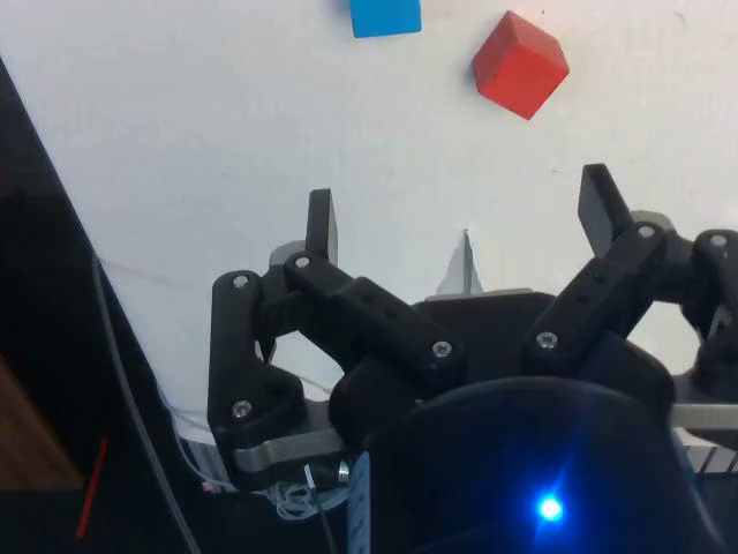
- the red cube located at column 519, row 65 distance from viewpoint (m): 0.52
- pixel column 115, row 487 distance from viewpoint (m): 1.16
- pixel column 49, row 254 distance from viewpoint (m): 1.58
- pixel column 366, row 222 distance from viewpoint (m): 0.69
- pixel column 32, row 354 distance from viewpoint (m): 1.39
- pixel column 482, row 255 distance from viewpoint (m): 0.73
